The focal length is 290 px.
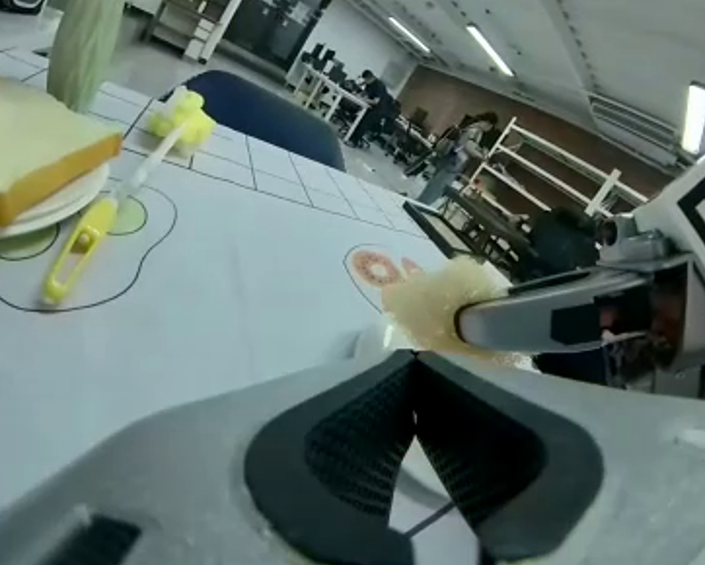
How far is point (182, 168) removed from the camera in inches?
9.88

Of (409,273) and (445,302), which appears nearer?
(445,302)

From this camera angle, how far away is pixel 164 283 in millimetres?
167

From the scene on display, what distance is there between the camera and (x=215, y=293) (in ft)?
0.602

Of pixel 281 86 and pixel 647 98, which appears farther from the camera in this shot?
pixel 281 86

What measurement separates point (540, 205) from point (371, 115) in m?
2.799

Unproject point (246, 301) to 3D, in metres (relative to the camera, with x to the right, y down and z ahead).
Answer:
(-0.068, 0.013, 0.193)

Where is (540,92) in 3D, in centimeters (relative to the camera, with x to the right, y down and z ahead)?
(290.3, -288.9, 332.1)

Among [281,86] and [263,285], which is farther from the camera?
[281,86]

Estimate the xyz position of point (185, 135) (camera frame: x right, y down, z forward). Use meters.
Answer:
(-0.166, -0.130, 0.248)

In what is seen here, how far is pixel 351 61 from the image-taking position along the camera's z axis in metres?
4.045

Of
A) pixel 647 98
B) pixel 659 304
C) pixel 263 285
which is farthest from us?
pixel 647 98

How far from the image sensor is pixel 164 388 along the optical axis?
0.129m

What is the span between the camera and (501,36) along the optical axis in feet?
9.266

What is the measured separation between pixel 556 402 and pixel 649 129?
4.462 m

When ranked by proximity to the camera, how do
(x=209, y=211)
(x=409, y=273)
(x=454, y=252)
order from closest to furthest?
(x=209, y=211) → (x=409, y=273) → (x=454, y=252)

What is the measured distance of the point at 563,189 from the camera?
3.198m

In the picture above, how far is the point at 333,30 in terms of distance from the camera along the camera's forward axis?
3764 millimetres

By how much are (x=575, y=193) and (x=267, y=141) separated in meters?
4.172

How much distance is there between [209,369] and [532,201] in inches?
166.97

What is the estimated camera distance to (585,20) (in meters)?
1.556

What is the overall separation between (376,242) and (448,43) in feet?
17.828

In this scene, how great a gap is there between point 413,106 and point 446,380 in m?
5.264
